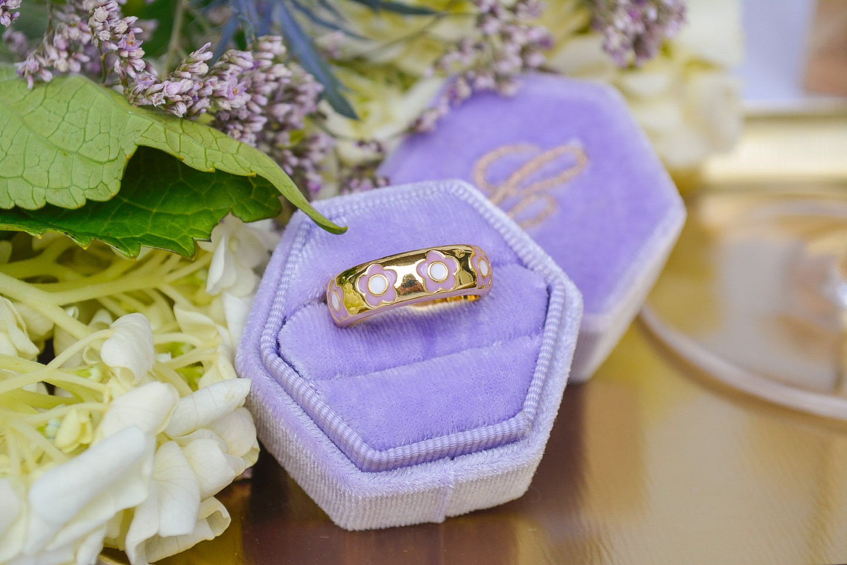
Q1. How wide does the hand have to open to take the lavender velvet ring box at 409,363, in metres? A rough figure will do.
A1. 0.05 metres

Q2. Camera-to-lavender velvet ring box at 409,363 range, in metres? A rough figure will do.
A2. 0.16 metres

Q3. What's the span of the gold ring at 409,281 along its longest direction, in metres? A rough figure will do.
A3. 0.02 metres

Q4. how big is the white flower petal at 87,490 lengthwise
I need it in metres. A rough figure will do.
A4. 0.02 metres

Q5. Who's farther from the camera here, the gold ring at 409,281 or the white flower petal at 87,490?
A5. the gold ring

